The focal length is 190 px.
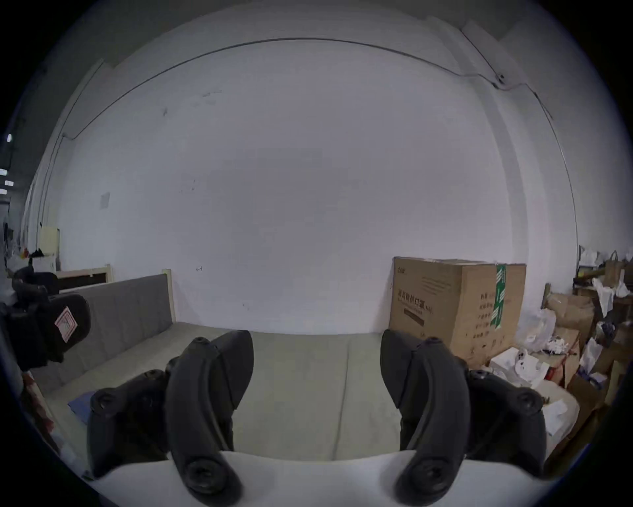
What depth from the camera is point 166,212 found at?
3.414 ft

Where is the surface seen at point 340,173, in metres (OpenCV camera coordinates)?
(0.148, -0.501, 1.090)

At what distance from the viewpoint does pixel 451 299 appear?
56.2 centimetres

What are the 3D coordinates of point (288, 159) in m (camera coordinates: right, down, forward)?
(-0.176, -0.595, 1.077)

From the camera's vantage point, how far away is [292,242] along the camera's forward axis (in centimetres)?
109.5

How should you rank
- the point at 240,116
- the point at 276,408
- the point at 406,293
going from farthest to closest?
1. the point at 240,116
2. the point at 406,293
3. the point at 276,408

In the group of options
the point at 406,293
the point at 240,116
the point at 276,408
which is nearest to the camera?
the point at 276,408

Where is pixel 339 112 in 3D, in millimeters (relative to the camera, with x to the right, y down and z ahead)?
(163, -998, 1070)

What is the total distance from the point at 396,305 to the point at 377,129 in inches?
46.41

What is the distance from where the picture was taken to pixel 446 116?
41.75 inches

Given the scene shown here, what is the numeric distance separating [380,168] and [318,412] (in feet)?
4.288

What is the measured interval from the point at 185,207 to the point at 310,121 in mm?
1032

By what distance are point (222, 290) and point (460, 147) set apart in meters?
2.104

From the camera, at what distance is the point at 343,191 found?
109.5cm

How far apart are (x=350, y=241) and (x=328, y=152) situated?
23.12 inches

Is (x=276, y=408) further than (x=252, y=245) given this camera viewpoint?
No

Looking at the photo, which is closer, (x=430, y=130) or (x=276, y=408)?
(x=276, y=408)

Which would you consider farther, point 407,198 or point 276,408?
point 407,198

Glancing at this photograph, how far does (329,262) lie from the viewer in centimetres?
110.6

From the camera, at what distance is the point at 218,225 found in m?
1.069

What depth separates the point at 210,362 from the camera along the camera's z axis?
60mm

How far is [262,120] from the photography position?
1.058m

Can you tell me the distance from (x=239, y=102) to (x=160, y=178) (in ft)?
2.730
